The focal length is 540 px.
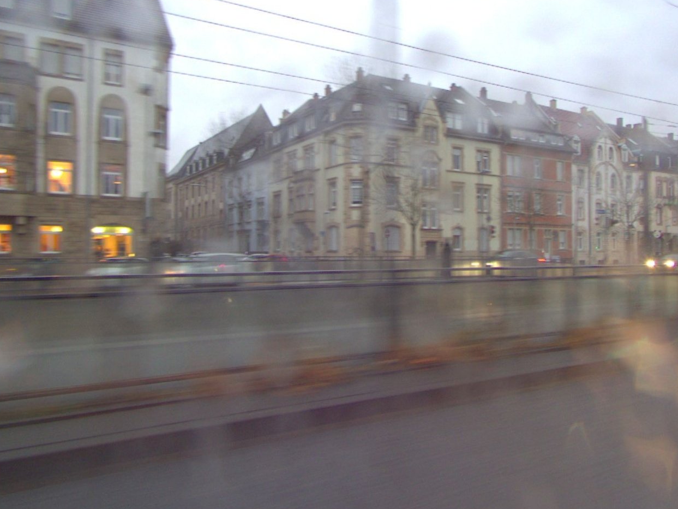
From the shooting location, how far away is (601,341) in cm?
712

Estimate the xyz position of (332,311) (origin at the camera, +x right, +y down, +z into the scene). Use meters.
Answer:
(-0.07, 0.52, 5.18)

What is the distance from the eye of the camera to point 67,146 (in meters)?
32.8

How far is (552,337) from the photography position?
6961 mm

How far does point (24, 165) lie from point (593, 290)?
32.4 m

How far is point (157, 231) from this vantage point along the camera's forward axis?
120 feet

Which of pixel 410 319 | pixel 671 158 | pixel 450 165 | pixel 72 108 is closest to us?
pixel 410 319

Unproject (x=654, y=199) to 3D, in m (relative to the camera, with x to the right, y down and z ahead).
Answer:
(39.01, -6.60, 67.00)

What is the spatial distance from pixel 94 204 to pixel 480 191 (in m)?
34.5

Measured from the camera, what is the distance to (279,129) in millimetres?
55580

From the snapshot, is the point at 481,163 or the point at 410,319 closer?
the point at 410,319

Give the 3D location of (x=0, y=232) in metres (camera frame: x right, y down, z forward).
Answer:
(-23.65, -1.48, 37.01)

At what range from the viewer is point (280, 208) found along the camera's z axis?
5519 centimetres

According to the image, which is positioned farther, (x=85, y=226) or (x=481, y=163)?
(x=481, y=163)

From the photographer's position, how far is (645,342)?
278 inches

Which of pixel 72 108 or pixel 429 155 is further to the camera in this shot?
pixel 429 155

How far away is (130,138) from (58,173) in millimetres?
4864

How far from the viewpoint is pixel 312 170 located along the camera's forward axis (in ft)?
160

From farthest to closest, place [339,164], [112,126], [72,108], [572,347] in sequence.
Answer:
[339,164], [112,126], [72,108], [572,347]

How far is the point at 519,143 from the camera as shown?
54.1m

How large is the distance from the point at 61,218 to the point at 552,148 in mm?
47694

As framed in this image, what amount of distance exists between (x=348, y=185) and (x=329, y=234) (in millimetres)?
4882

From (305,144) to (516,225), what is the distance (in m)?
22.6
